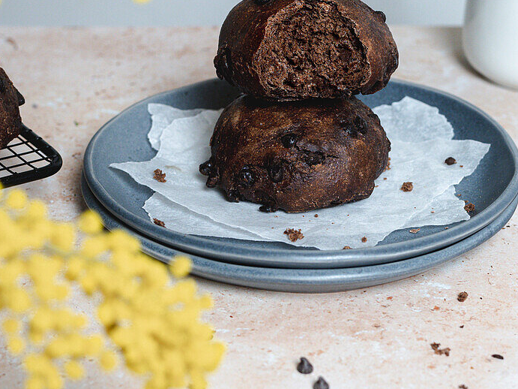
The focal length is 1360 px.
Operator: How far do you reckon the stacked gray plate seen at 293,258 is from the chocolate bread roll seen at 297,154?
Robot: 3.3 inches.
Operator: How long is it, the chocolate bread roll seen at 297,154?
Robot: 3.7 inches.
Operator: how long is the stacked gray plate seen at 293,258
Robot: 7.9 inches.
